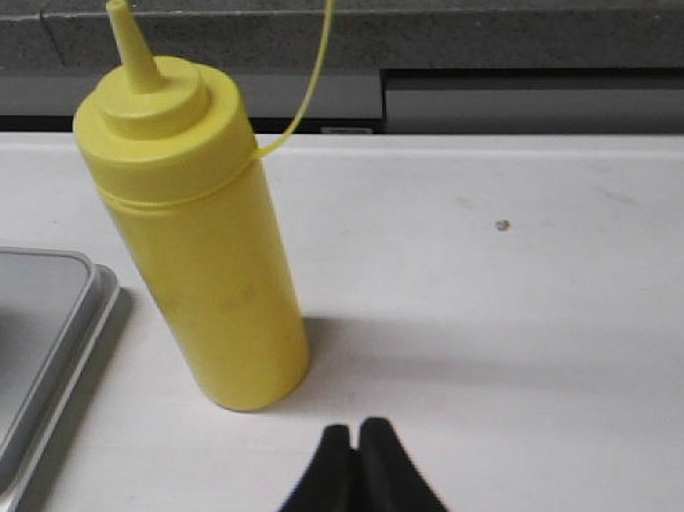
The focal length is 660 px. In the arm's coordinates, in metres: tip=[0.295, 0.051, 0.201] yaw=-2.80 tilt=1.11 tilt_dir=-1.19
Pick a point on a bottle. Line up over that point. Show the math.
Bottle: pixel (207, 228)
Going straight down, the gripper lands: below the image
Gap right in the image ≈ -0.062 m
Gap up in the image ≈ 0.126 m
Image right, in the arm's axes = (cos(yaw), sin(yaw)) = (cos(-2.80), sin(-2.80)) = (-0.942, -0.335)
Image up, in the arm's axes = (-sin(yaw), cos(yaw)) = (0.335, -0.942)
Move = gap right × image right + gap up × image up = -0.062 × (-0.942, -0.335) + 0.126 × (0.335, -0.942) = (0.101, -0.098) m
Target = tip + move = (0.295, 0.051) + (0.101, -0.098) = (0.396, -0.047) m
Length of the move = √(0.101² + (-0.098)²) = 0.141 m
Lined up before the move (within 0.02 m)? 0.141 ≥ 0.02, so no
